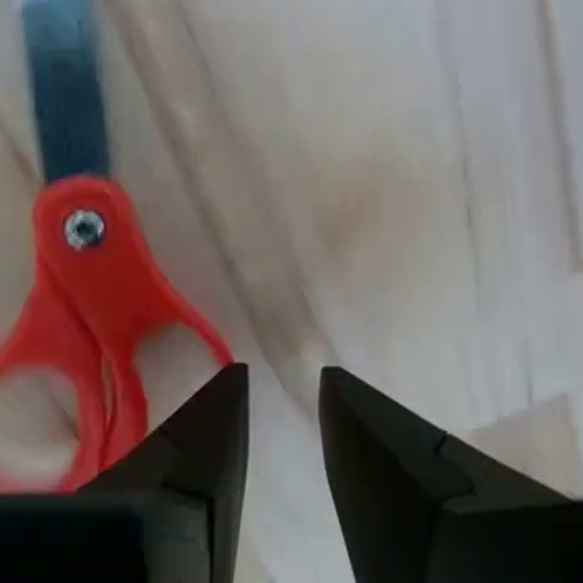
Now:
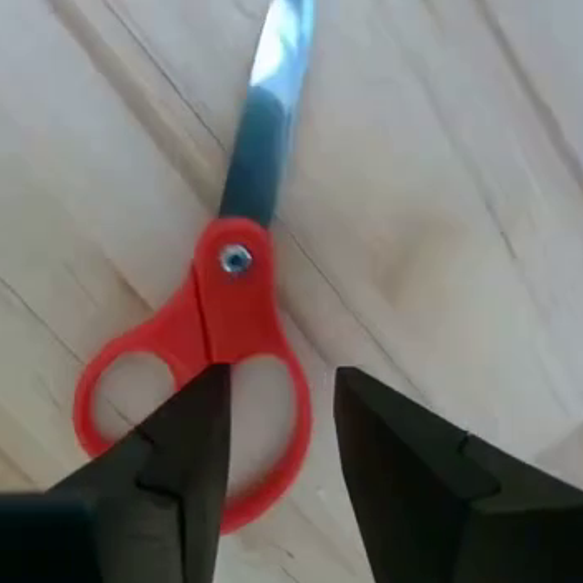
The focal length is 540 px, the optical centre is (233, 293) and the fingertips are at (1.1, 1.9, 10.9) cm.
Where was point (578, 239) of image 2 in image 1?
[542, 235]
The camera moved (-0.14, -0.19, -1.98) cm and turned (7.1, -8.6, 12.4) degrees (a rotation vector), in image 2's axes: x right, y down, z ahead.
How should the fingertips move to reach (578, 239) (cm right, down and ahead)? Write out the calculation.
Same point in image 1: (542, 235)
Lens distortion: small
Corrected for the turn = (542, 235) rotated by (-7.1, 8.6, -12.4) degrees = (640, 219)
Disparity in x = 640 − 578 = 62 px
Pixels from centre = 640 − 233 = 407 px
Depth = (focal length × move right − pixels from centre × move ahead) ÷ disparity = (540 × (-0.14) − 407 × (-1.98)) ÷ 62 = (-75.6 − (-805.86)) ÷ 62 = 730.26 ÷ 62 = 11.8 cm
Right of the camera = (x − centre x) × depth ÷ focal length = (578 − 233) × 11.8 ÷ 540 = 7.5 cm
Down from the camera = (y − centre y) × depth ÷ focal length = (239 − 293) × 11.8 ÷ 540 = -1.2 cm
From the fingertips = (right, down, depth) − fingertips = (7.5, -1.2, 11.8) − (1.1, 1.9, 10.9) = (6.4, -3.1, 0.9) cm
Between the fingers? no
